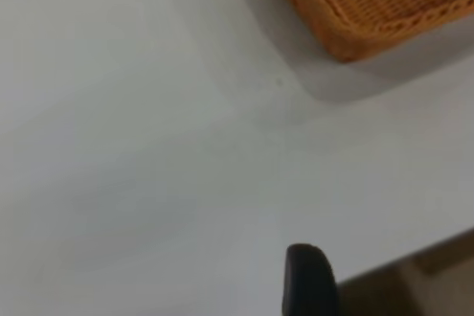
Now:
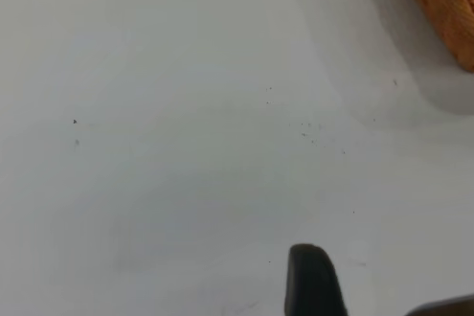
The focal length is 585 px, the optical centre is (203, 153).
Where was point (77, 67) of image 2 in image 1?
out of view
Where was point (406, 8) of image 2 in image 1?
[280, 9]
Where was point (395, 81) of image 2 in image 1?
[279, 81]
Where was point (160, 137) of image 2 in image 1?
[65, 170]
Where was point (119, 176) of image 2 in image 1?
[29, 216]
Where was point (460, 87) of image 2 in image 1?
[337, 78]
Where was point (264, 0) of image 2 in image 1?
[147, 17]
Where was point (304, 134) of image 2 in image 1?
[204, 145]
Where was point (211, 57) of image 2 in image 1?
[103, 82]
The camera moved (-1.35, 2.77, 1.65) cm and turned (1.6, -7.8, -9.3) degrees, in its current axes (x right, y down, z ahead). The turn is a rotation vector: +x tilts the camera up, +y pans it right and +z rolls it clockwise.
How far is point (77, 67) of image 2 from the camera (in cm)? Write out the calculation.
Match in image 1: out of view, so can't triangulate
Depth by eye ≈ 52.1 cm
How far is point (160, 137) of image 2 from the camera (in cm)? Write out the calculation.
Match in image 1: (65, 170)
Lens distortion: small
Corrected for the turn = (65, 170) rotated by (-1.6, 7.8, 9.3) degrees = (144, 170)
Parallax in y = 170 - 137 = 33 px
Pixels from centre = 170 - 153 = 17 px
Depth = (focal length × move down - pixels from centre × move ahead) / parallax = (585 × 2.77 - 17 × 1.65) / 33 = (1620.45 - 28.05) / 33 = 1592.4 / 33 = 48.3 cm
